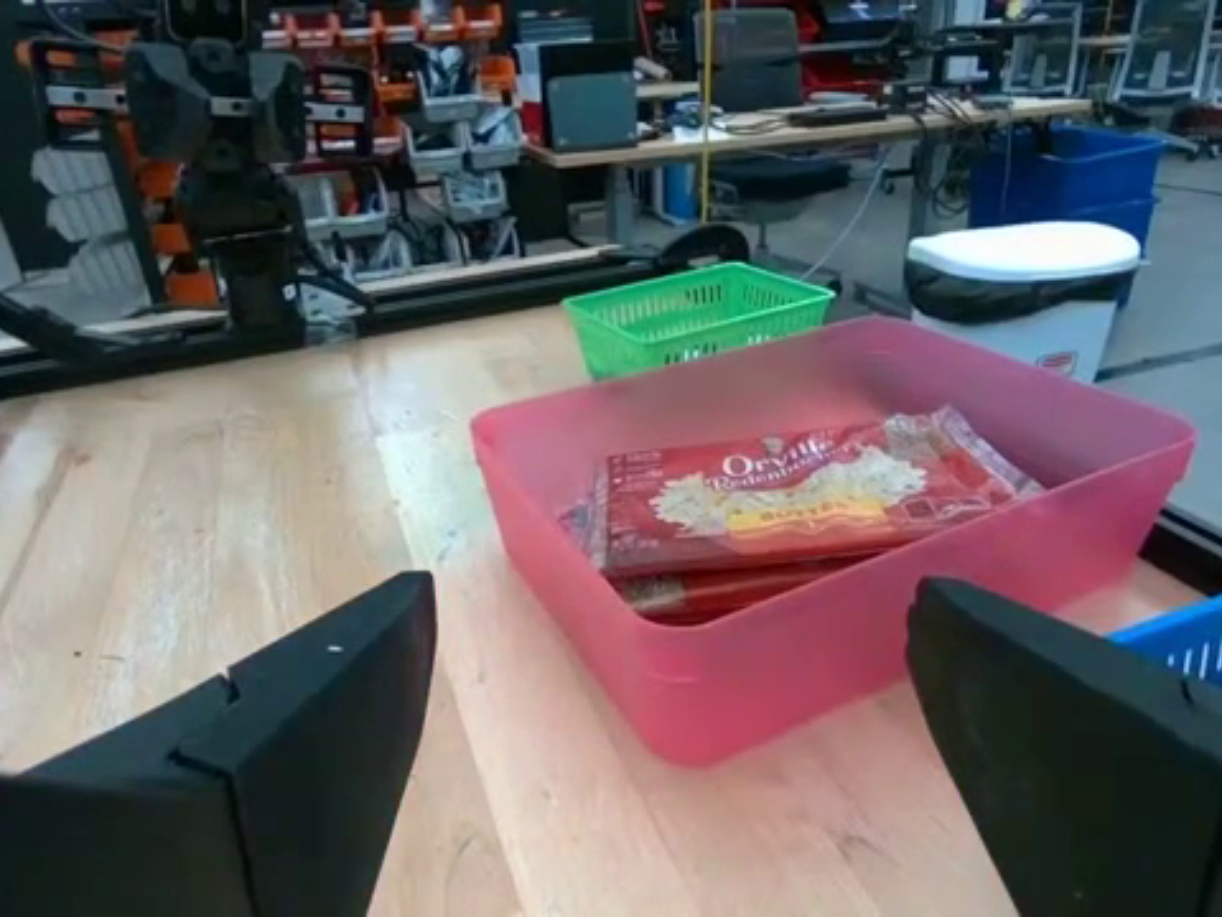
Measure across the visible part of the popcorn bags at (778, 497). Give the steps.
Actual span ≈ 18.1 cm
Edge pixels: (577, 525), (1011, 466)
Span in pixels = √((1011 − 577)² + (525 − 466)²) = 438 px
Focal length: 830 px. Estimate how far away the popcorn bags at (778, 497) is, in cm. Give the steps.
Distance = focal length × actual span / span in pixels = 830 × 18.1 / 438 = 34.3 cm
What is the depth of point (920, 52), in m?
2.910
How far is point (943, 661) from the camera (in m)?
0.096
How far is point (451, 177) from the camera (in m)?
2.250
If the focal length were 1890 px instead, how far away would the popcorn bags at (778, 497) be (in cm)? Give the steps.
Distance = focal length × actual span / span in pixels = 1890 × 18.1 / 438 = 78.1 cm
